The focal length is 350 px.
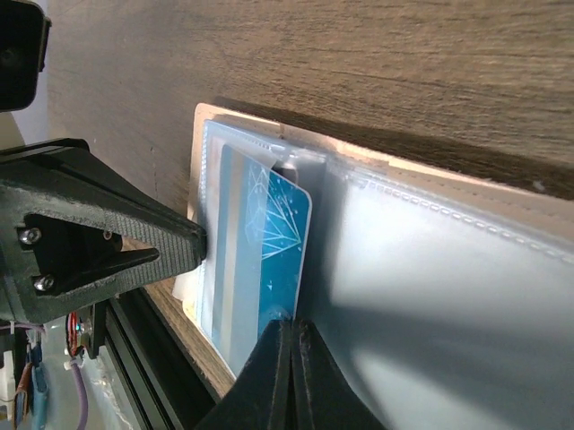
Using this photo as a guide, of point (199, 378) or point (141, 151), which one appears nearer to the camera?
point (199, 378)

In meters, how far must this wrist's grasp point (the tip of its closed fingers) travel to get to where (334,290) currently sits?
0.02

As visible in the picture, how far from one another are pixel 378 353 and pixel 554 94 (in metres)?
0.07

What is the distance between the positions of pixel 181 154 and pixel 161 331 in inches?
4.83

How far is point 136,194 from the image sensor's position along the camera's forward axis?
14.3 centimetres

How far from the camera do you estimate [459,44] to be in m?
0.07

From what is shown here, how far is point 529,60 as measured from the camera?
0.07 meters

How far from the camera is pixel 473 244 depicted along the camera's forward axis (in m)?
0.07

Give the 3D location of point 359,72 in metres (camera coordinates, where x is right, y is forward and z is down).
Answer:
(0.020, 0.095, -0.039)

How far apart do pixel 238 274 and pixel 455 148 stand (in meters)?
0.08

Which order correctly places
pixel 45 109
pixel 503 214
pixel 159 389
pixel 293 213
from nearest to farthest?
pixel 503 214 < pixel 293 213 < pixel 159 389 < pixel 45 109

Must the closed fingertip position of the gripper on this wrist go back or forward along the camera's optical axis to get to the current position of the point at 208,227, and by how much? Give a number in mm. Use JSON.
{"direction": "forward", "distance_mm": 46}

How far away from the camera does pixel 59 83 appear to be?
0.43 meters

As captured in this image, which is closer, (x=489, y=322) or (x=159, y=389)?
(x=489, y=322)

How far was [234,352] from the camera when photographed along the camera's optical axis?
128 millimetres

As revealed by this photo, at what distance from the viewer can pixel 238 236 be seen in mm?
120

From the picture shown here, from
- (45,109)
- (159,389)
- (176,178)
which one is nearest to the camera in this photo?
(176,178)

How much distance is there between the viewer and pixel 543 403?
6.5 cm

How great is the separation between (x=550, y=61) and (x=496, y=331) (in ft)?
0.17

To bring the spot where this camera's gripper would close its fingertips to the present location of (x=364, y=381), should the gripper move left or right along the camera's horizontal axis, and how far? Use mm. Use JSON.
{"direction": "right", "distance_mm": 20}

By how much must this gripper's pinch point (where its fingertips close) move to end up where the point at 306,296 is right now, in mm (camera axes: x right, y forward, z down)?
(5, 13, -9)

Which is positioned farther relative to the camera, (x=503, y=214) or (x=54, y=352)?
(x=54, y=352)

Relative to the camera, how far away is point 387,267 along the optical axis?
87mm

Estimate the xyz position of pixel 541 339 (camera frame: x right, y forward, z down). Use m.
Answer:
(0.047, 0.064, 0.023)

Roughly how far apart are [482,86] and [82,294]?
0.512 ft

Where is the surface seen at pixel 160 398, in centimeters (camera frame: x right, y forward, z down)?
(-7.7, 21.4, 11.3)

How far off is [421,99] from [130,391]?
0.28 metres
